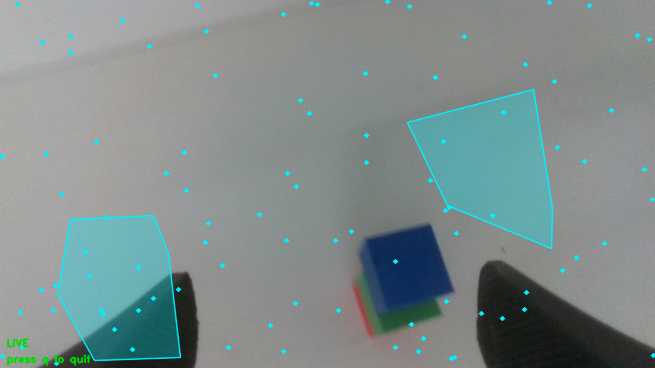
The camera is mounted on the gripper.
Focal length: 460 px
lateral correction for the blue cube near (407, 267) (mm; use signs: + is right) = 52
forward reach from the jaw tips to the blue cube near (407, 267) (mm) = 183
